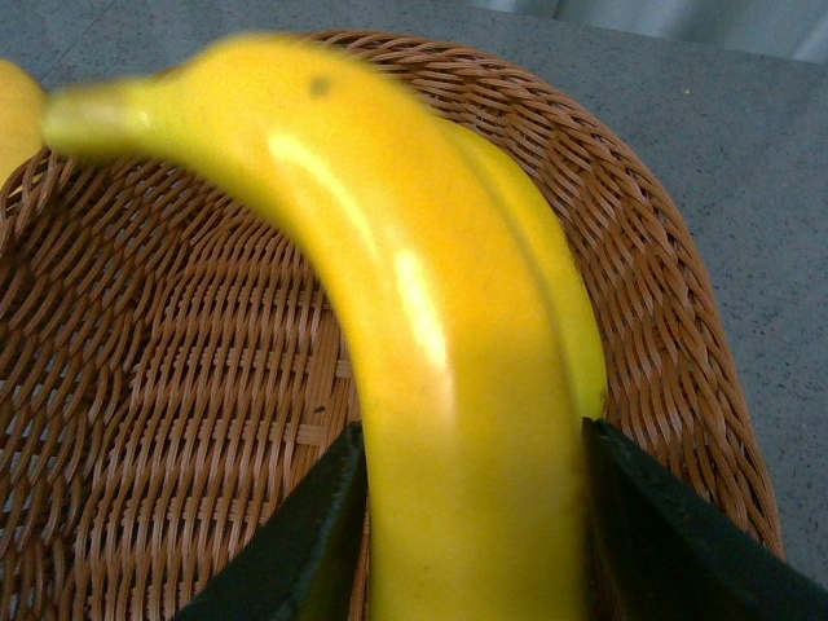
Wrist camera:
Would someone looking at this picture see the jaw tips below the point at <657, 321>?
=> Yes.
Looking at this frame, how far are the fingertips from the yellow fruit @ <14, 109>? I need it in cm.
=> 28 centimetres.
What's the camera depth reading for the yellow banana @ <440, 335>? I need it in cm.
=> 8 centimetres.
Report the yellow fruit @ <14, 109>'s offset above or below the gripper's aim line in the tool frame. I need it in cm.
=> Up 3 centimetres.
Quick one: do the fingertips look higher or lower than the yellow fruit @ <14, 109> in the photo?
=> Lower.
